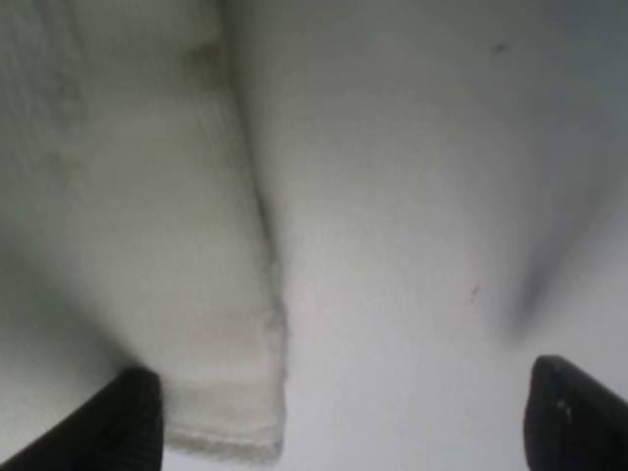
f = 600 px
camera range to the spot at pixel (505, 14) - 0.09 meters
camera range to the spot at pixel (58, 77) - 0.09 meters
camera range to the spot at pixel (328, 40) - 0.09 meters
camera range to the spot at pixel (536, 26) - 0.09 meters
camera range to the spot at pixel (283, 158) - 0.10 meters
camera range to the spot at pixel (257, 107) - 0.09 meters
